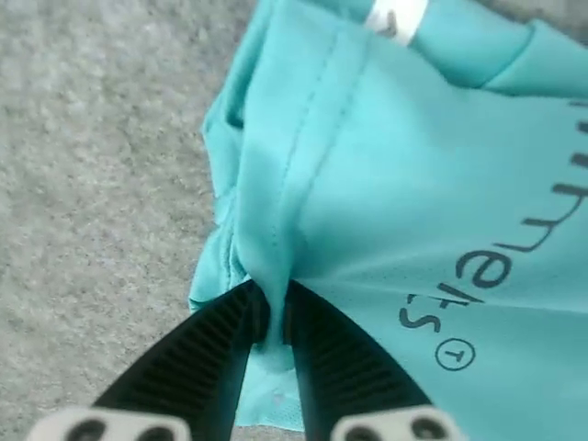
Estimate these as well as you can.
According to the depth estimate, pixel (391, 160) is 0.106 metres from the camera.
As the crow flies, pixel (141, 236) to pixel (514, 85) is 0.118 metres.
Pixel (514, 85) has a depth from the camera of 0.099 metres.
